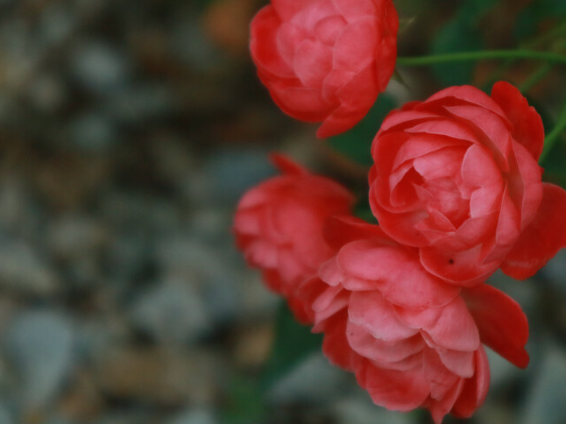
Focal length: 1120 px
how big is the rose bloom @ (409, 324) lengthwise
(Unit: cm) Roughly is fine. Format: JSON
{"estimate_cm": 4}
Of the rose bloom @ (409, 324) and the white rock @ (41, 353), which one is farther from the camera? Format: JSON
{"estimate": "white rock"}
